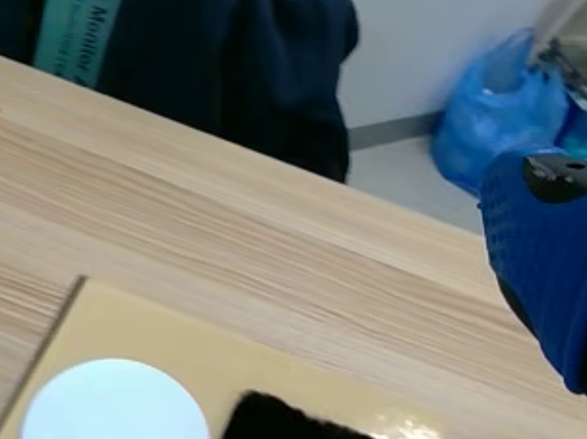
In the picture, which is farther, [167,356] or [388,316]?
[388,316]

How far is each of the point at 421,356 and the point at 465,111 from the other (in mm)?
1486

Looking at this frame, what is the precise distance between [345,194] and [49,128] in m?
0.230

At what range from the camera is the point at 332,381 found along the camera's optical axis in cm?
33.3

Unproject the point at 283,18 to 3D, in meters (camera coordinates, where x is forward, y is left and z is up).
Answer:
(0.662, 0.009, 0.179)

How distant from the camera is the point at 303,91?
2.259 feet

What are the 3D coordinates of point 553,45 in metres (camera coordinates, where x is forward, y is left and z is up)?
(1.940, -0.658, 0.445)

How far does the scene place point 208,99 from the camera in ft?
2.079

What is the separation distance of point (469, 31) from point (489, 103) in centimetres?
18.4

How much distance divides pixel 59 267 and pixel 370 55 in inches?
51.99

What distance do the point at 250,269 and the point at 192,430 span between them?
22.1 cm

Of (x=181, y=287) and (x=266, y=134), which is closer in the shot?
(x=181, y=287)

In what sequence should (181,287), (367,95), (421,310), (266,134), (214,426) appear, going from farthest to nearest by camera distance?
(367,95) > (266,134) > (421,310) > (181,287) > (214,426)

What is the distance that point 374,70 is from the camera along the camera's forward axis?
1.730 meters

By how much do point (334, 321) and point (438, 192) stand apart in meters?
1.485

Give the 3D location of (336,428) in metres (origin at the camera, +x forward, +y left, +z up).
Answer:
(0.308, -0.016, -0.082)

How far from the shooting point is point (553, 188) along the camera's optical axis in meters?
0.102

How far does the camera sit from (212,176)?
561 millimetres

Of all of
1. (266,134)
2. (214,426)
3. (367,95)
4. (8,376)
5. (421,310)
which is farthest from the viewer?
(367,95)

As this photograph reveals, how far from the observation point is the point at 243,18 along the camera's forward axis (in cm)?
61.8

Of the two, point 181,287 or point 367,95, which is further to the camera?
point 367,95

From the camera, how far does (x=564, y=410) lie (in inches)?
19.98

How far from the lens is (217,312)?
473 millimetres
